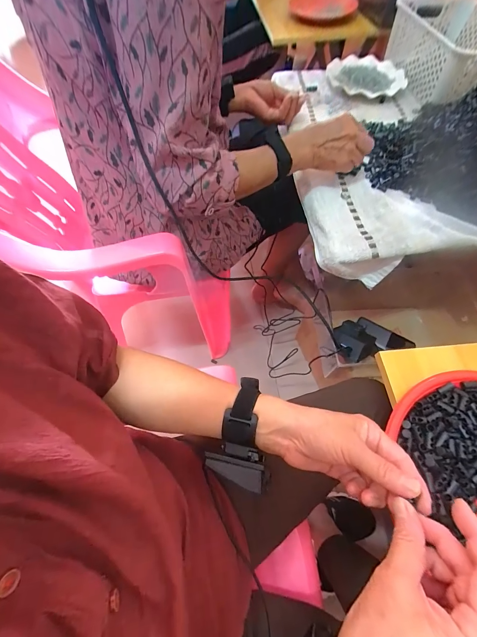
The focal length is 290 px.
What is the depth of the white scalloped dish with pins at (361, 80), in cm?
68.6
